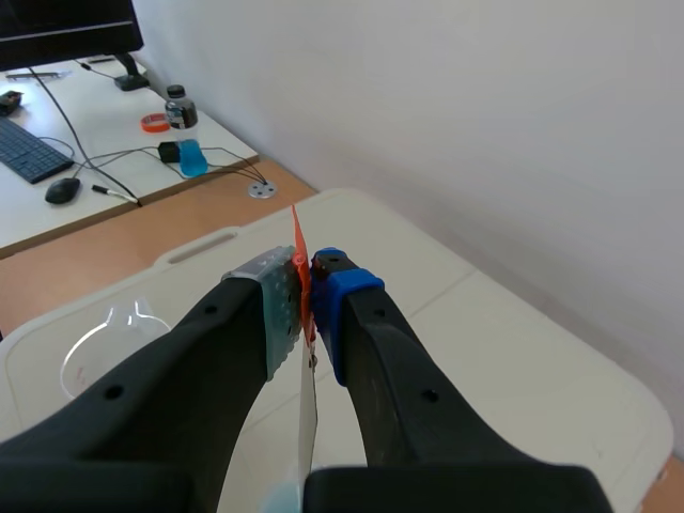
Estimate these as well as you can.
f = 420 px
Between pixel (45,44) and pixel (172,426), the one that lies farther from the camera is pixel (45,44).
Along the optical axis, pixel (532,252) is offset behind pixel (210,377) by 58.0 centimeters.
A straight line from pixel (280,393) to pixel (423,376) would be 39.5 centimeters long.
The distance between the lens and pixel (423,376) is 7.0 centimeters.
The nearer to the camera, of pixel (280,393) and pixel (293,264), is pixel (293,264).
